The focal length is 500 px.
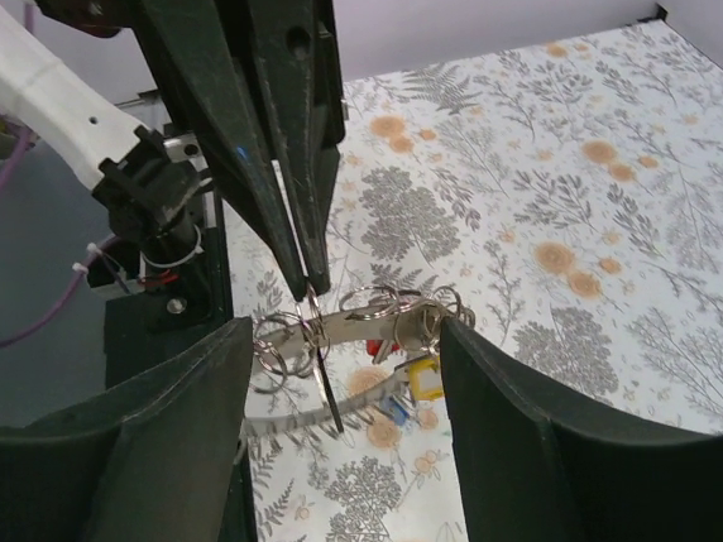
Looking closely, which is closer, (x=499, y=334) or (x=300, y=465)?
(x=300, y=465)

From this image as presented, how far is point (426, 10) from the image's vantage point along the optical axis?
2.398 feet

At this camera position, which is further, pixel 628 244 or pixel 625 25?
pixel 625 25

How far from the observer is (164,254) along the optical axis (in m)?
0.499

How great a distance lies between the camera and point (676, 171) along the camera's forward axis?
58.3cm

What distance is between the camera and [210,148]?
0.609 feet

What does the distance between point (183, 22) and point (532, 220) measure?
474mm

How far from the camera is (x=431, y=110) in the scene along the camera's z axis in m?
0.674

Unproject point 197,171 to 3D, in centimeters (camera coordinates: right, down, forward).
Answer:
(-16.7, -10.2, 50.0)

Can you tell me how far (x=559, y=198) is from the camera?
56.9cm

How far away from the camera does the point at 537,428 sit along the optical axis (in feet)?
0.234

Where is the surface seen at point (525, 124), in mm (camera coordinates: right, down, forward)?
(213, -191, 647)

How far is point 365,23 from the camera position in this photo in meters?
0.723

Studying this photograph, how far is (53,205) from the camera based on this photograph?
2.005 ft

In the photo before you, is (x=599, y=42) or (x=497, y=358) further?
(x=599, y=42)

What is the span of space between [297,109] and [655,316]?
17.60 inches

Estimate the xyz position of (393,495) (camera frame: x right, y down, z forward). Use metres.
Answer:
(0.026, 0.178, 0.396)

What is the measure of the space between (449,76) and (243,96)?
630 millimetres

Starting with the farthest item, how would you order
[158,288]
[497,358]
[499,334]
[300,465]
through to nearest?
[158,288]
[499,334]
[300,465]
[497,358]

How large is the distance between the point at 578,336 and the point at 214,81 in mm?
419

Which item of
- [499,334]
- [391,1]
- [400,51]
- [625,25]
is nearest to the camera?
[499,334]

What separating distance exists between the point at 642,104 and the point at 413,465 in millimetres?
561

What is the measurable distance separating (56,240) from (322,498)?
0.436 metres
